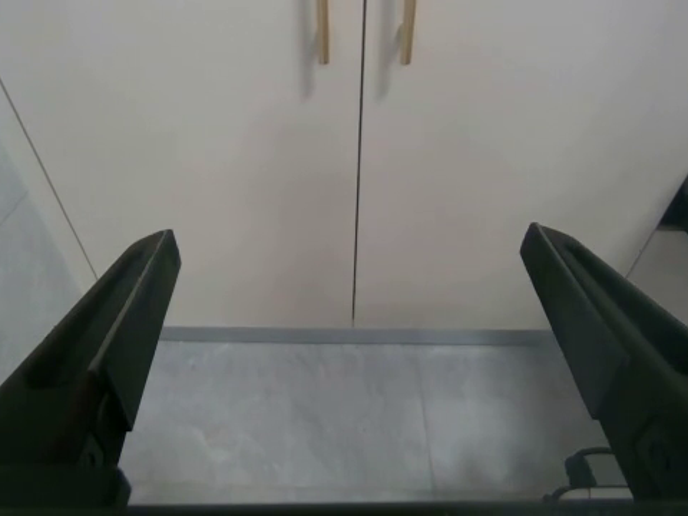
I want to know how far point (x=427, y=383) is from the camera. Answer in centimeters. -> Roughly 81.1 cm.
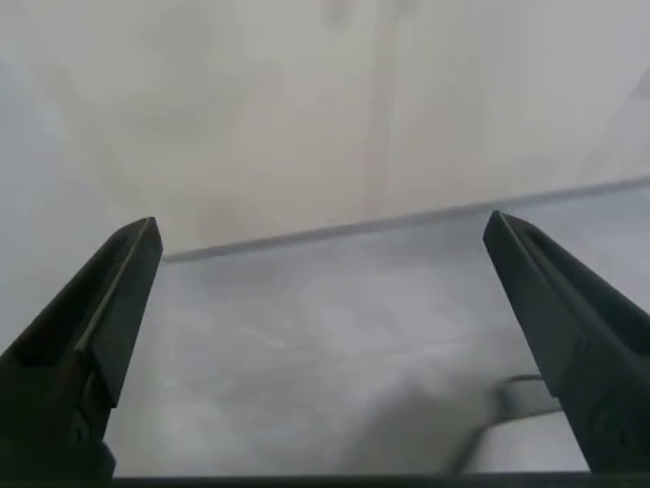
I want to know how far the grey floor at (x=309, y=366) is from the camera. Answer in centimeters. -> Roughly 80.5 cm.
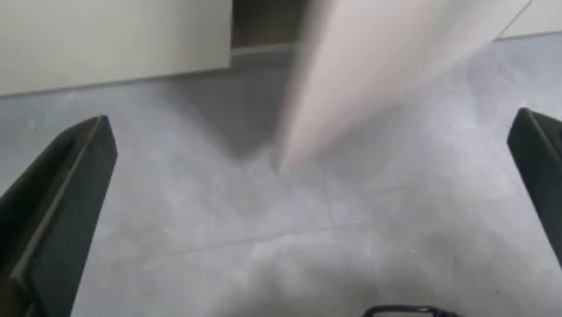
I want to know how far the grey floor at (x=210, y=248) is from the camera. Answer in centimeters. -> Roughly 75.0 cm.
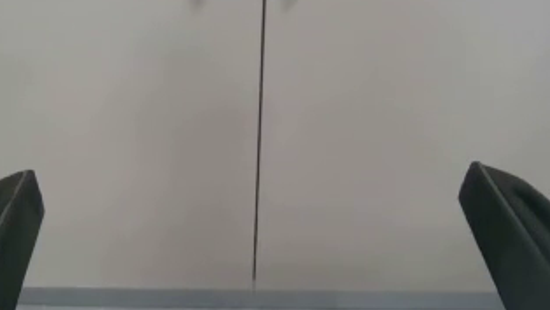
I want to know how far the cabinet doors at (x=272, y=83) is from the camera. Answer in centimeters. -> Roughly 56.5 cm.
